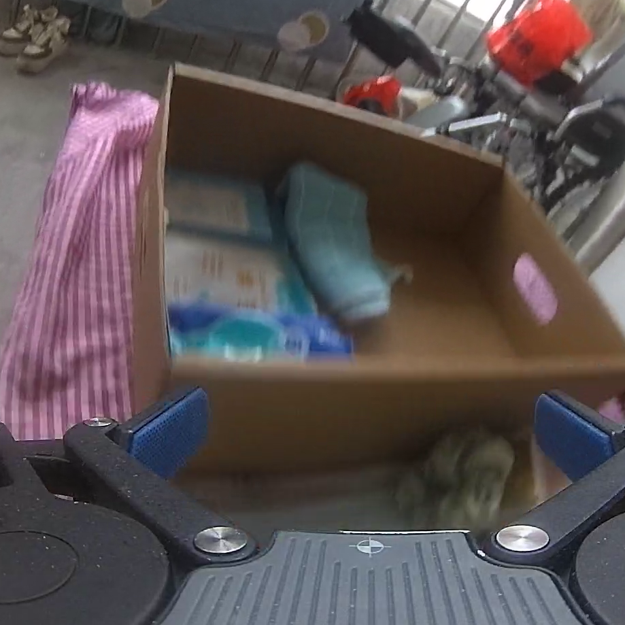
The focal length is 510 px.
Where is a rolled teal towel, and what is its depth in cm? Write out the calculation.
Location: (334, 239)
Edges: (298, 162), (375, 319)
Span in the image = sqrt((375 - 298)^2 + (319 - 162)^2) = 175 px
Physical span ≈ 14.8 cm
Distance from the camera = focal length * physical span / span in the image = 510 * 14.8 / 175 = 43.1 cm
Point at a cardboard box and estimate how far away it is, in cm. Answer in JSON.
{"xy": [370, 402], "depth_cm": 24.4}
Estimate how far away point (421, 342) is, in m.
0.438
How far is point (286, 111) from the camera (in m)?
0.405
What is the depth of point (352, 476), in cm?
30.0
